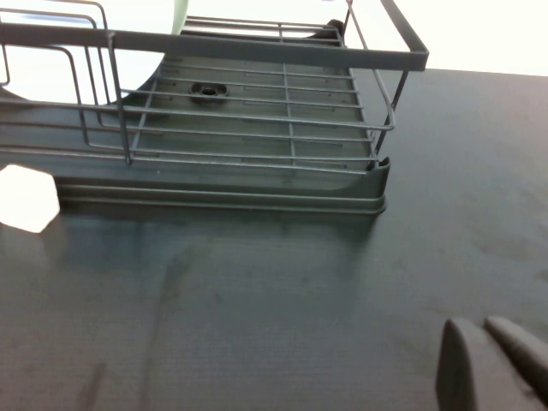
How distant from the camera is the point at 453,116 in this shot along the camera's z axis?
534 millimetres

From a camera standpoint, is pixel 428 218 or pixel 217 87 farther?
pixel 217 87

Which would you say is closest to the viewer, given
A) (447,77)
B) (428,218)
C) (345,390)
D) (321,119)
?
(345,390)

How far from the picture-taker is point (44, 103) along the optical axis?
1.304ft

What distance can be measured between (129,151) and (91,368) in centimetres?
16.2

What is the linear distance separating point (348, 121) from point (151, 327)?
27.9 cm

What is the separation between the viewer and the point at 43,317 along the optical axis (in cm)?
30.7

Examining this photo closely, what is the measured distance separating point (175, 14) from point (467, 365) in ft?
1.303

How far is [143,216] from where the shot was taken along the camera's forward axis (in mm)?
377

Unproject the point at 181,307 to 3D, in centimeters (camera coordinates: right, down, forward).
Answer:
(-5.6, 5.6, 32.1)

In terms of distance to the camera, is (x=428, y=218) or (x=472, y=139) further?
(x=472, y=139)

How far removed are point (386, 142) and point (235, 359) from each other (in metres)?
0.272

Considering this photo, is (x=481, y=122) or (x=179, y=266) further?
(x=481, y=122)

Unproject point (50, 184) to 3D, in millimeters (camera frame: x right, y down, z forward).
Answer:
(-152, -22, 359)

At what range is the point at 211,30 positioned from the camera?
0.598m

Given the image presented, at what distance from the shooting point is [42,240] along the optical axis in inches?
13.88

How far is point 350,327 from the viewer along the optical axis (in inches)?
12.79

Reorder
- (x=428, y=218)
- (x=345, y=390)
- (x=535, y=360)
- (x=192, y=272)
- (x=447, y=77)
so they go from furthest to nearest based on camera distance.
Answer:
(x=447, y=77) > (x=428, y=218) > (x=192, y=272) > (x=345, y=390) > (x=535, y=360)

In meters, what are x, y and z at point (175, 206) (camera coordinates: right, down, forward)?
(-0.073, -0.008, 0.388)

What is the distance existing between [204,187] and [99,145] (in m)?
0.089

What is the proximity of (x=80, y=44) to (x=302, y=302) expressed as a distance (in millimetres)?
209

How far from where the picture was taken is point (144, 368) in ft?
0.949

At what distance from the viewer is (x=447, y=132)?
51.0 cm
